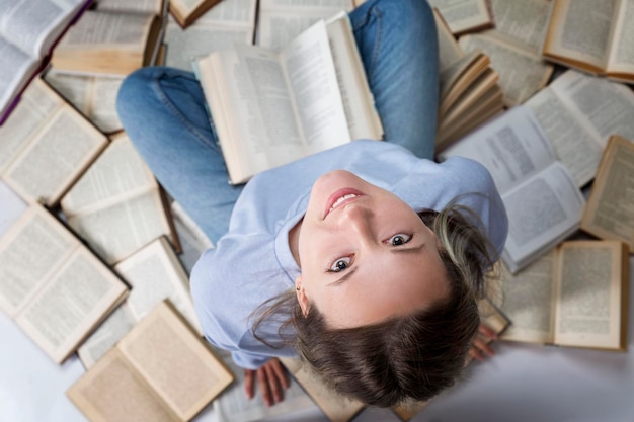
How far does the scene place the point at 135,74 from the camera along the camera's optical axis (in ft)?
3.88

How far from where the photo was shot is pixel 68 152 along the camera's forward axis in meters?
1.39

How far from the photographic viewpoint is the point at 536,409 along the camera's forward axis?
4.17 feet

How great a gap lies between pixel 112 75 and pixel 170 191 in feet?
1.33

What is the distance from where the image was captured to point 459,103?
1.29 meters

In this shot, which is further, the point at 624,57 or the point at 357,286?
the point at 624,57

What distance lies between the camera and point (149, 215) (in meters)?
1.35

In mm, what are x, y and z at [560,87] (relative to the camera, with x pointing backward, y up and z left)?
(-1390, 296, -584)

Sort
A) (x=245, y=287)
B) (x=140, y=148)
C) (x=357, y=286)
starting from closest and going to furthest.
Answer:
(x=357, y=286) < (x=245, y=287) < (x=140, y=148)

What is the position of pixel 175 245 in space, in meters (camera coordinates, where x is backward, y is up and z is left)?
(-1.35, -0.08, 0.33)

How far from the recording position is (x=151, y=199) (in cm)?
136

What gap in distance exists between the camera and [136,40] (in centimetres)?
138

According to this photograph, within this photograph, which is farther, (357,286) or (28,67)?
(28,67)

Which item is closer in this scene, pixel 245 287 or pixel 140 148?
pixel 245 287

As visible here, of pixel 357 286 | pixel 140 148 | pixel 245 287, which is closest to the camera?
pixel 357 286

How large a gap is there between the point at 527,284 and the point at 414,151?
0.42m

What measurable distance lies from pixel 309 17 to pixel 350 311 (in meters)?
1.01

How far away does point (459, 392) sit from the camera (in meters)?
1.28

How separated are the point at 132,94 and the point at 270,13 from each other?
478 mm

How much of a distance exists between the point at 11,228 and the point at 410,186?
97 cm

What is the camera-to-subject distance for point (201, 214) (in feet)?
3.86

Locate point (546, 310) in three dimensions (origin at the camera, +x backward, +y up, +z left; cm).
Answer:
(-129, -22, -51)

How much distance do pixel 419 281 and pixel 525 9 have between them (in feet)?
3.52
